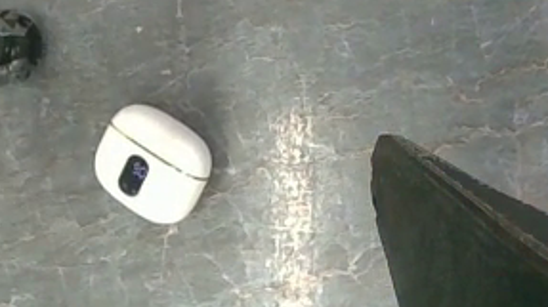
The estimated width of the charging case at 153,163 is 5.1 cm.
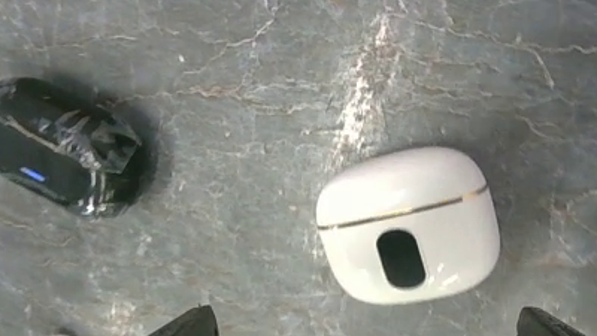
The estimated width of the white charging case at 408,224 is 5.1 cm.
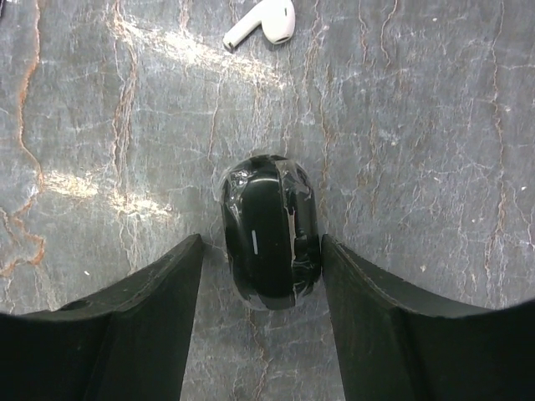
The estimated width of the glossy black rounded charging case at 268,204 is 3.9 cm.
